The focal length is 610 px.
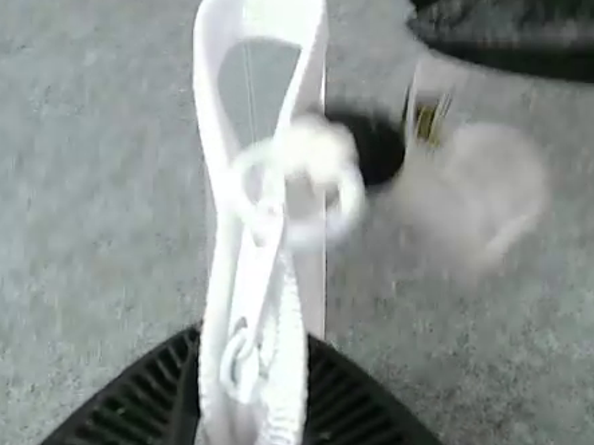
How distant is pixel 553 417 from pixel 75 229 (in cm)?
27.9

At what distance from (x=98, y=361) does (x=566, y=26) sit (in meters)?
0.293

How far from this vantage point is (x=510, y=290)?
332 mm

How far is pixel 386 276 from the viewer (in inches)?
13.34

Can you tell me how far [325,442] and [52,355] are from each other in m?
0.271

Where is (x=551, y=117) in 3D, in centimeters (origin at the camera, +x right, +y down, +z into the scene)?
(15.8, -6.5, 38.7)

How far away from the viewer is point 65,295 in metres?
0.342

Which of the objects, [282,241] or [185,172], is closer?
[282,241]

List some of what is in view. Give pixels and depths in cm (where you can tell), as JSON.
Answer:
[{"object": "yellow-and-black label", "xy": [435, 113]}, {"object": "pouch", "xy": [254, 294], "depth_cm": 11.5}]

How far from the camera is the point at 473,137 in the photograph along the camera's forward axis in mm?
382

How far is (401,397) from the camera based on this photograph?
307mm

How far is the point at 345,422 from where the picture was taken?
0.097 m

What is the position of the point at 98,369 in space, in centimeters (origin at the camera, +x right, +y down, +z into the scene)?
(-10.6, 7.8, 32.0)

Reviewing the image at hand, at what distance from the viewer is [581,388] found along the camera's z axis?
0.306 metres

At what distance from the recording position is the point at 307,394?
0.347 feet

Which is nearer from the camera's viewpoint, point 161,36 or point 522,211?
point 522,211

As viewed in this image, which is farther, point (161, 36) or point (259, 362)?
point (161, 36)

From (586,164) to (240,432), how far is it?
0.324 meters
